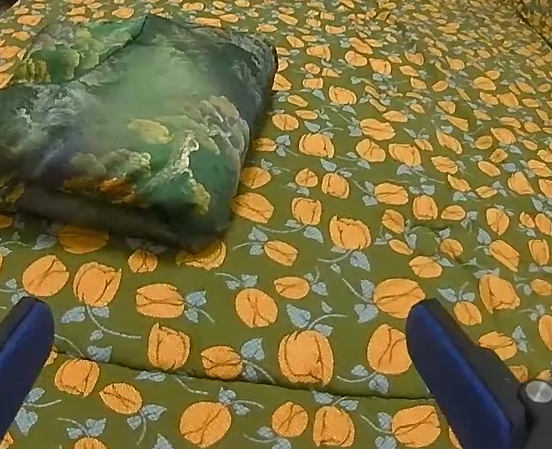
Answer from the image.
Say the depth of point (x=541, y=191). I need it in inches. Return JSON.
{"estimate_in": 20.9}
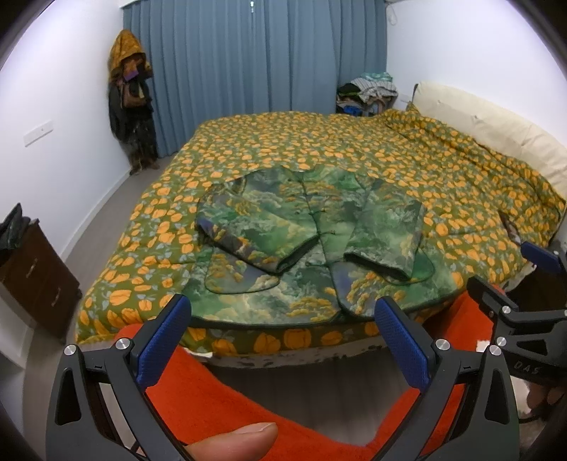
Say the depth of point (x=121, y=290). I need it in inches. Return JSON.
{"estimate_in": 13.5}
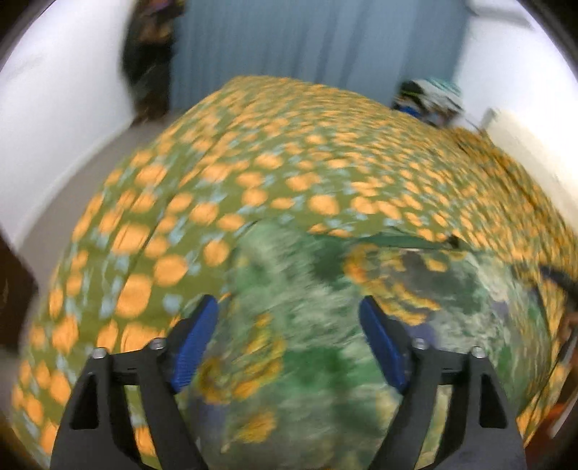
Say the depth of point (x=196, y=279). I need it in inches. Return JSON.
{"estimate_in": 8.7}
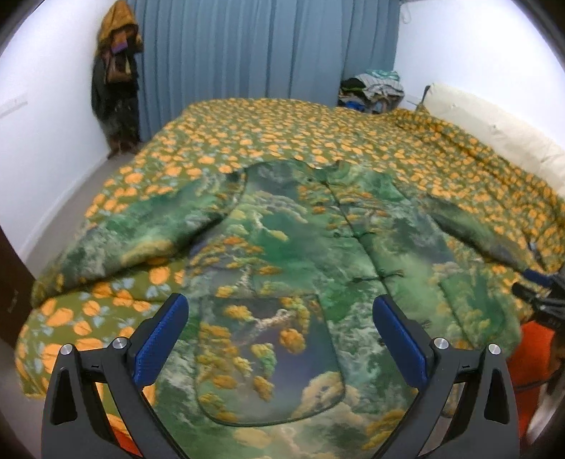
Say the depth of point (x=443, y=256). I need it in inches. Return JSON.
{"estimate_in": 12.0}
